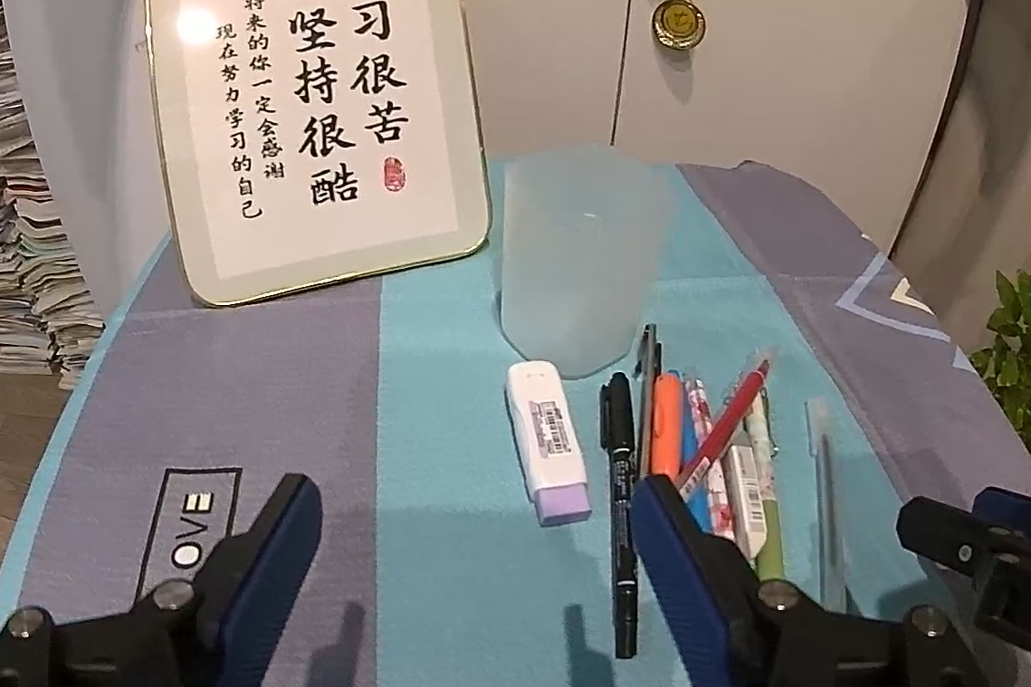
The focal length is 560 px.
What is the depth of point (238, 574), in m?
0.076
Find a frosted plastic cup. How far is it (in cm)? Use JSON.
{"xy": [585, 214], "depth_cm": 21.4}
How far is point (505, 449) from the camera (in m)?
0.244
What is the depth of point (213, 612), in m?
0.067
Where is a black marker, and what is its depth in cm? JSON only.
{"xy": [615, 401], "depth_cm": 25.8}
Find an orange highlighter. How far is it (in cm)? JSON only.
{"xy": [665, 451], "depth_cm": 23.1}
